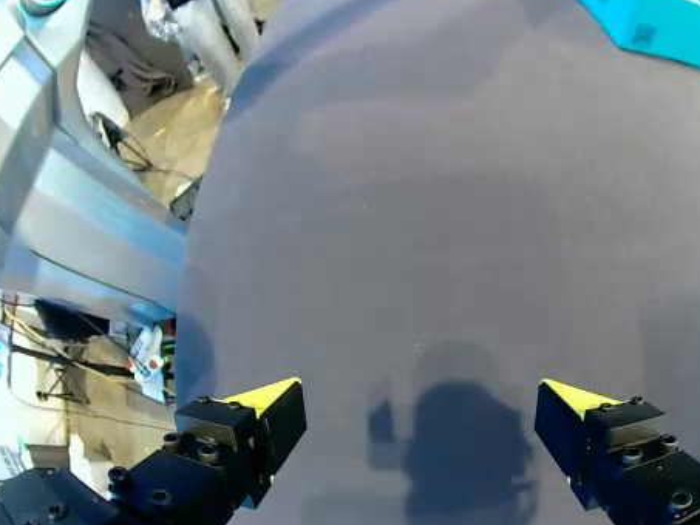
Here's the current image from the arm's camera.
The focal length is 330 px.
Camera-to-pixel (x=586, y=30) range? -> Approx. 323 millimetres.
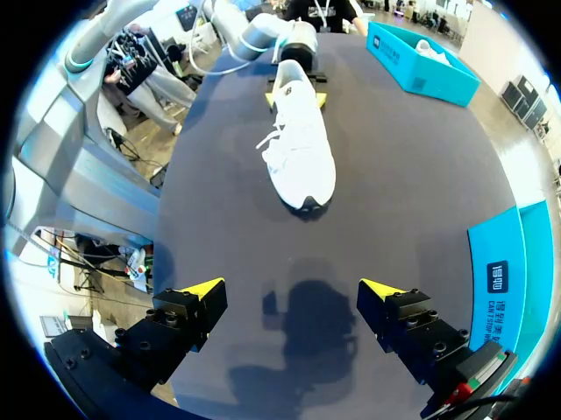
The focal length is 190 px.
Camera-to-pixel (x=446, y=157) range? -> Approx. 294 millimetres.
